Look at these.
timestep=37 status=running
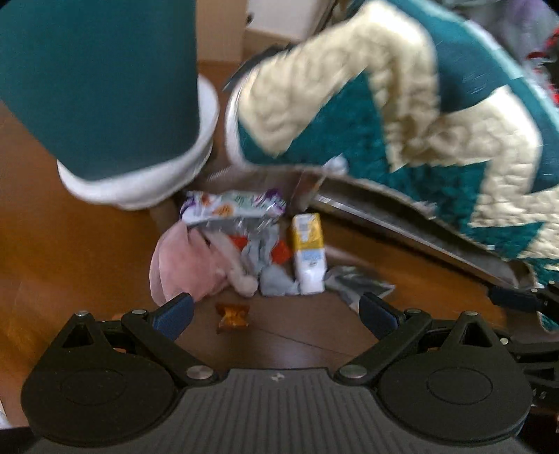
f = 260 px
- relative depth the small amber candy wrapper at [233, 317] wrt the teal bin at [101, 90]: 24 cm
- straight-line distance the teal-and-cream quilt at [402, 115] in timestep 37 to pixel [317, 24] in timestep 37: 57 cm
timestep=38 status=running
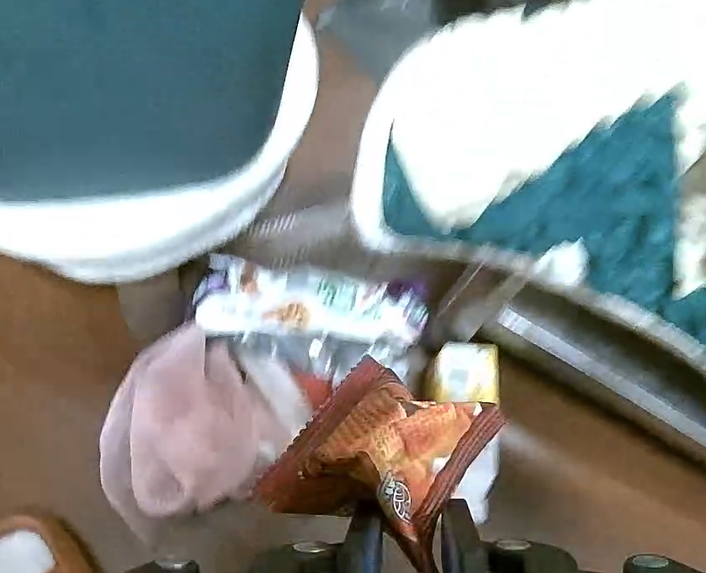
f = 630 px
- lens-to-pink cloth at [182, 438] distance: 37 cm
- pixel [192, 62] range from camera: 25 cm
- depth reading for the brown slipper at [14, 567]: 35 cm
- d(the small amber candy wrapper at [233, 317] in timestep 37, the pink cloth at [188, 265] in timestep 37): 11 cm
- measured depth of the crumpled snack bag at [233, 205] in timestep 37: 42 cm
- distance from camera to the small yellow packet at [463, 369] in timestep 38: 46 cm
